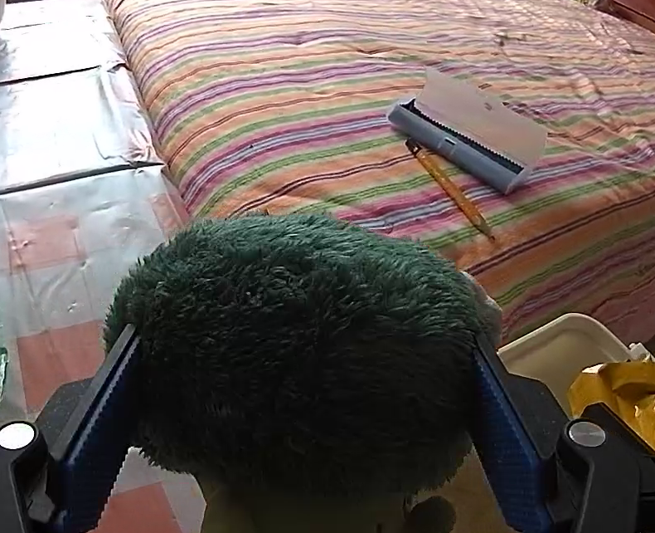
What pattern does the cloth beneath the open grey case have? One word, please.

Striped

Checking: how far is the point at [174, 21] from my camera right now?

~72.8 centimetres

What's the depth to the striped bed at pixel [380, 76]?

~60.5 centimetres

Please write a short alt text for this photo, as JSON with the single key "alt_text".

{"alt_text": "A gripper with blue-padded jaws holds a fuzzy dark green object near a colourful bed cover, on which an open grey case and an orange pen-like item lie."}

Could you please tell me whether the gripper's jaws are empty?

No, they're holding something.

